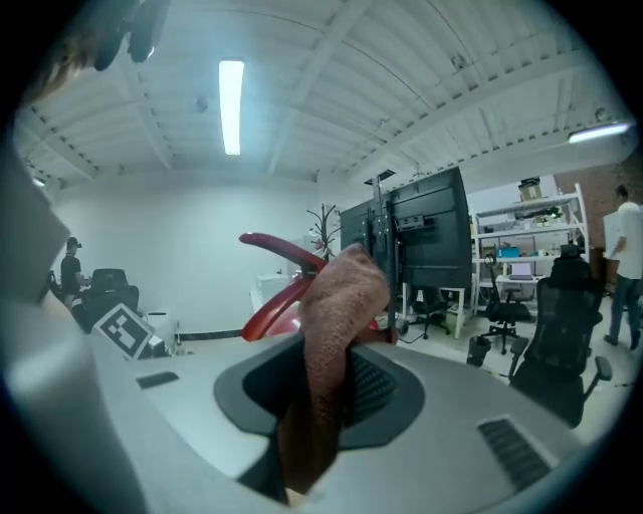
(1) Is the camera closer to pixel (x=281, y=285) than to the brown cloth near (x=333, y=341)? Write 1 for yes and 0 for no.
Solution: 0
(2) farther from camera: pixel (x=361, y=167) or pixel (x=322, y=346)? Tell me briefly.
Solution: Pixel (x=361, y=167), by depth.
(3) What distance is pixel (x=216, y=296) from the camera at? Tell me briefly.
Solution: 200 cm from the camera.
(4) Depth of pixel (x=401, y=153) from the viewer? Tell me briefly.
Solution: Somewhere near 211 cm.
